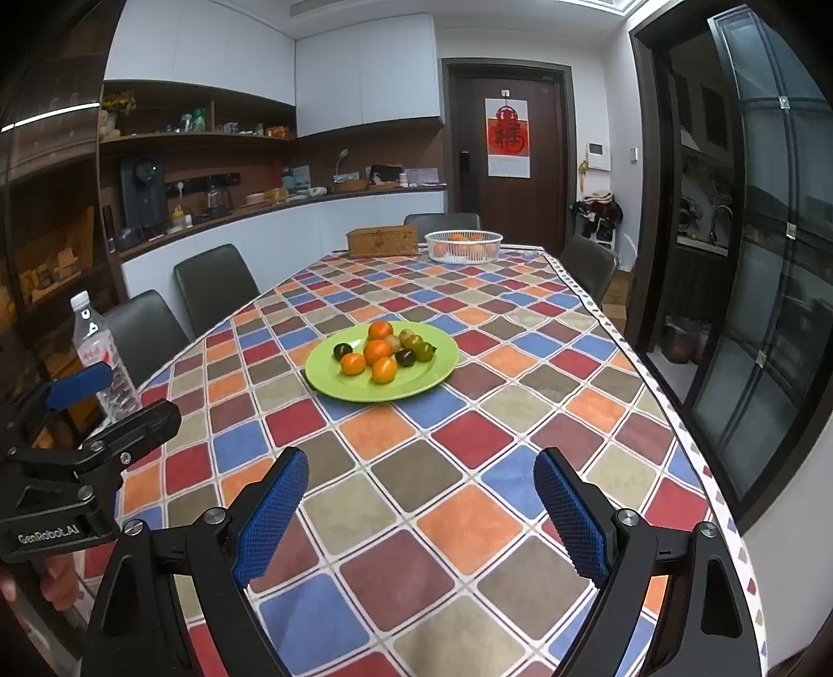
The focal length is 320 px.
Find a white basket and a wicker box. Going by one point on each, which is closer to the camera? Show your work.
White basket: at (478, 245), depth ≈ 92.3 cm
Wicker box: at (394, 240), depth ≈ 108.3 cm
Comparison: 92.3 < 108.3
Closer: white basket
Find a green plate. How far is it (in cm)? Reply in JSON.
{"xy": [325, 374], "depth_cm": 43.0}
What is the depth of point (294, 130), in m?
1.790
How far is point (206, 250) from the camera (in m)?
1.089
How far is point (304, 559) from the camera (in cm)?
21.1
